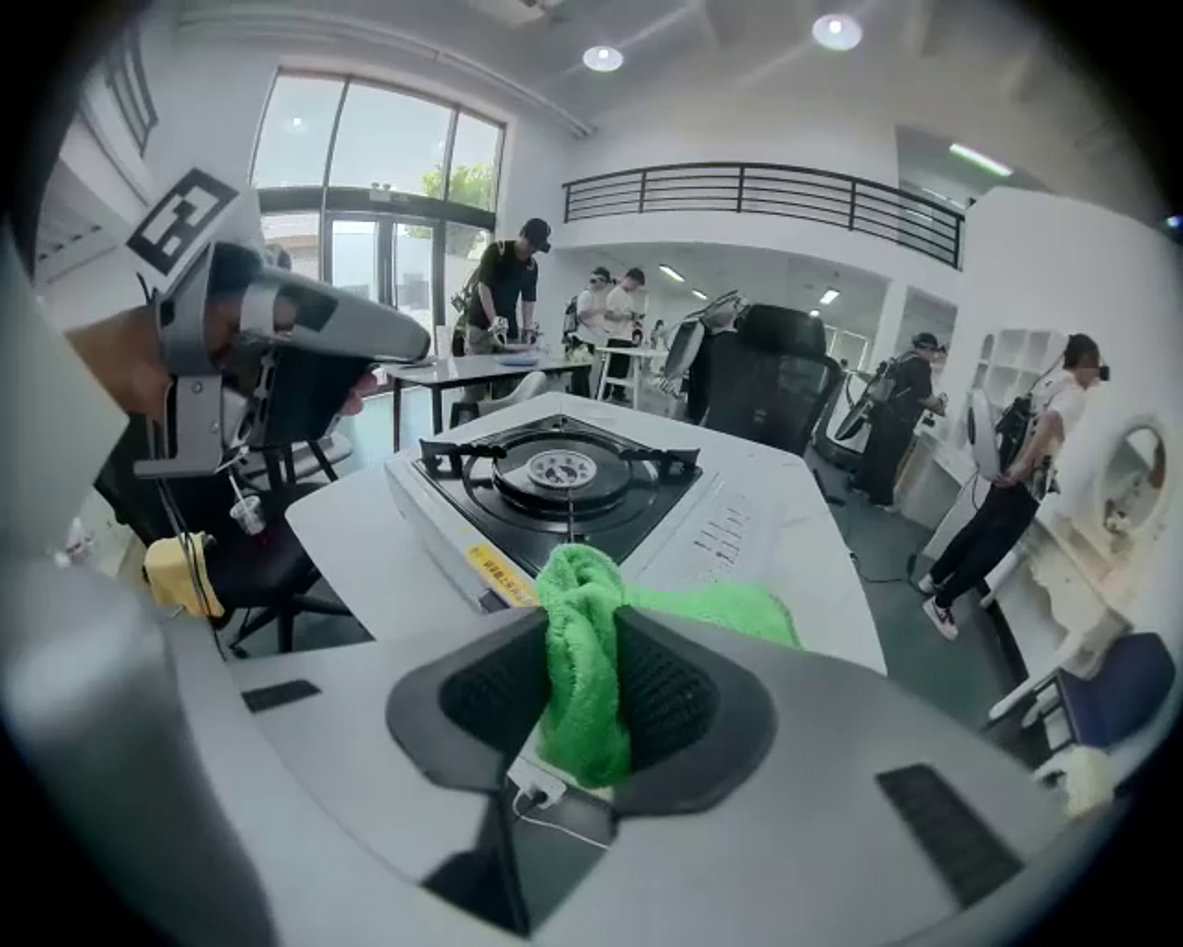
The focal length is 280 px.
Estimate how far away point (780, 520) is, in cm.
36.8
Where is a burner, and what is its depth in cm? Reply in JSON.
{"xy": [551, 468], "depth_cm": 26.7}
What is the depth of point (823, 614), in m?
0.232
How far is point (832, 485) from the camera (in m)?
2.135
